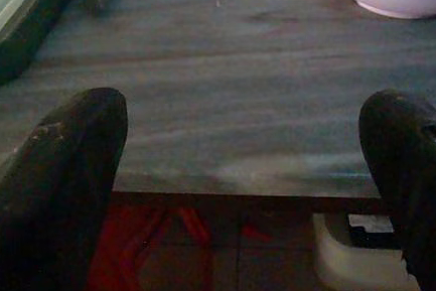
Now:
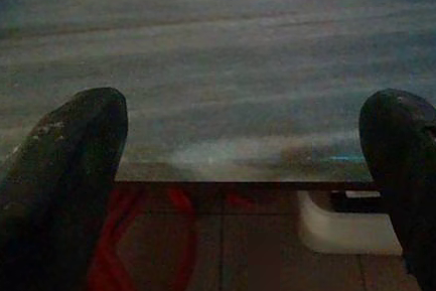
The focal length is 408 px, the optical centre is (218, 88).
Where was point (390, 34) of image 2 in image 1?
[409, 67]
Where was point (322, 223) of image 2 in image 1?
[339, 257]
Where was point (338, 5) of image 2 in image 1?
[362, 41]
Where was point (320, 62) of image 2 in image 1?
[347, 91]
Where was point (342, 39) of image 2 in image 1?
[366, 71]
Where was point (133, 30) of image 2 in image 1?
[178, 60]
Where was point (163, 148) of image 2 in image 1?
[210, 163]
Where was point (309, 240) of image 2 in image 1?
[326, 276]
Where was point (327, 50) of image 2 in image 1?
[353, 81]
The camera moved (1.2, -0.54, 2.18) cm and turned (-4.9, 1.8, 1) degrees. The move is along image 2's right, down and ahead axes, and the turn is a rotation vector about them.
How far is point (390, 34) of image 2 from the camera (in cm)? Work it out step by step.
Match in image 1: (409, 67)
Lens distortion: small
Without the rotation = (409, 67) rotated by (4.9, -1.8, -1) degrees = (394, 29)
Parallax in y = 29 - 34 = -5 px, too small to triangulate
Depth by eye: about 18.8 cm
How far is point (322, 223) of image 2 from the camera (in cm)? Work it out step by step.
Match in image 1: (339, 257)
Lens distortion: small
Without the rotation = (339, 257) rotated by (4.9, -1.8, -1) degrees = (324, 214)
Parallax in y = 214 - 223 = -9 px, too small to triangulate
Depth by eye: about 77.1 cm
